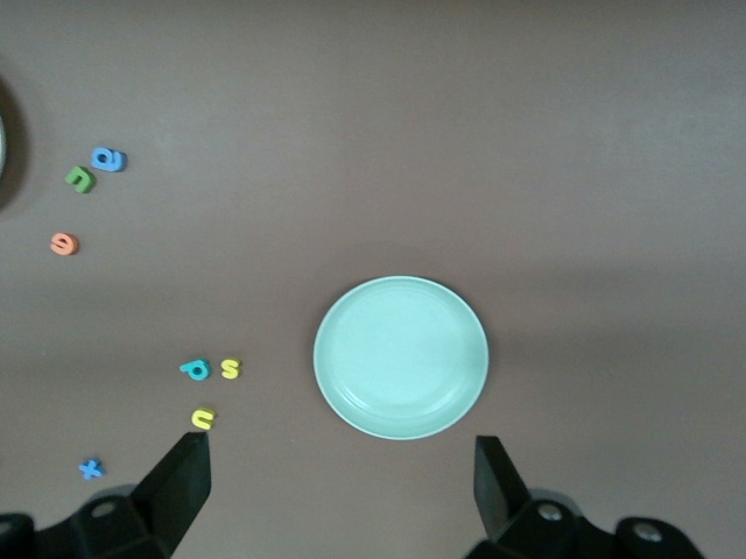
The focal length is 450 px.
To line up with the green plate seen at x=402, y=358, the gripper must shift right.
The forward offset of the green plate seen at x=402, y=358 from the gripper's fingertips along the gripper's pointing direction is 36.7 centimeters.
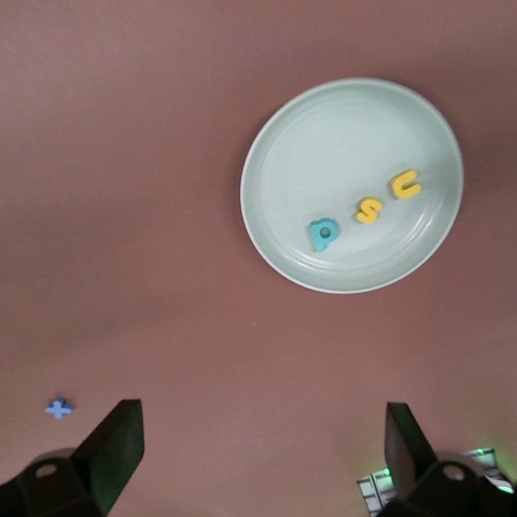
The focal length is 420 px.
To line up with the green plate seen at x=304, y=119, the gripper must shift right.
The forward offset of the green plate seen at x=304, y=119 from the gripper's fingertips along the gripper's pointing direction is 21.0 centimeters.
